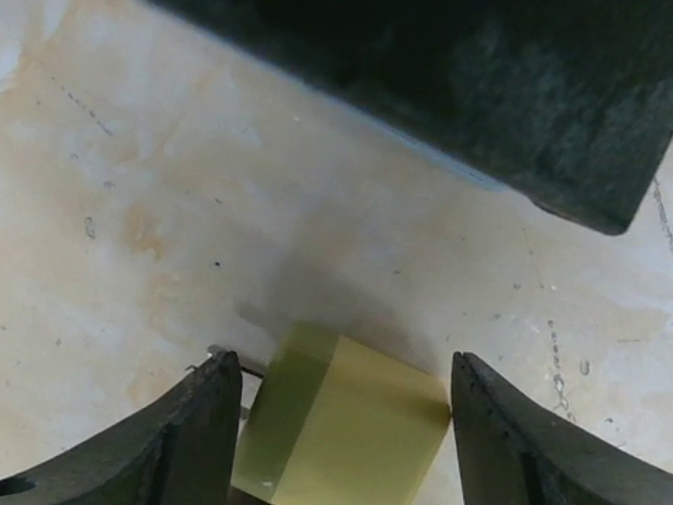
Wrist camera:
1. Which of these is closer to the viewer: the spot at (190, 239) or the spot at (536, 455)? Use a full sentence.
Depth-wise, of the spot at (190, 239) and the spot at (536, 455), the nearer is the spot at (536, 455).
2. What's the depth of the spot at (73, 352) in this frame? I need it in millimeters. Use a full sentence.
The camera sees the spot at (73, 352) at a depth of 177 millimetres.
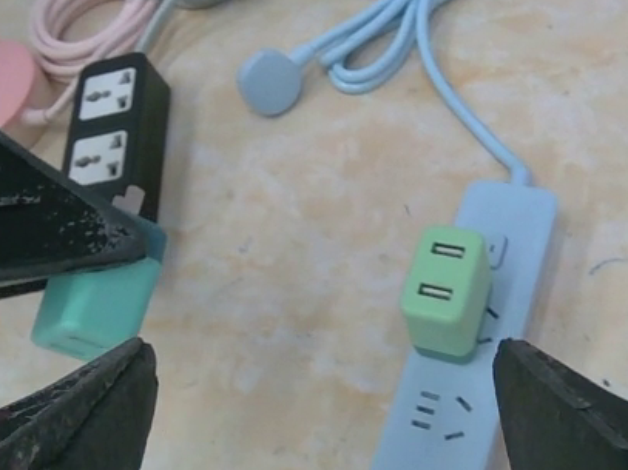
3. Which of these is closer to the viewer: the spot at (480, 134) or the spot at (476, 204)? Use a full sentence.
Depth-wise, of the spot at (480, 134) and the spot at (476, 204), the nearer is the spot at (476, 204).
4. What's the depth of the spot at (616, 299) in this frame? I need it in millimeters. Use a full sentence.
The camera sees the spot at (616, 299) at a depth of 298 millimetres.
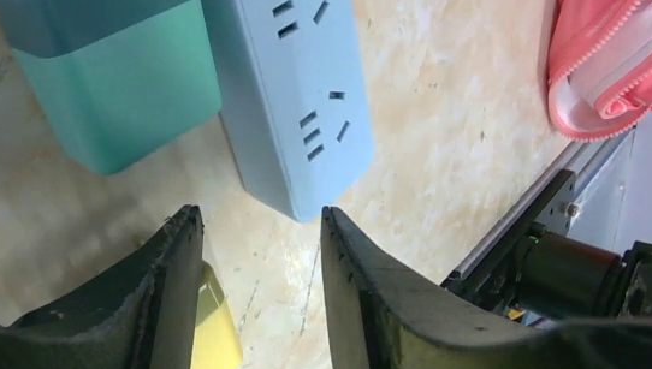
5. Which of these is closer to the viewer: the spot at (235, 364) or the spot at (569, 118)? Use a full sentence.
Depth-wise, of the spot at (235, 364) and the spot at (569, 118), the nearer is the spot at (235, 364).
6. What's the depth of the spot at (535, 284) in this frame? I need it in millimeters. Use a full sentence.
The camera sees the spot at (535, 284) at a depth of 398 millimetres.
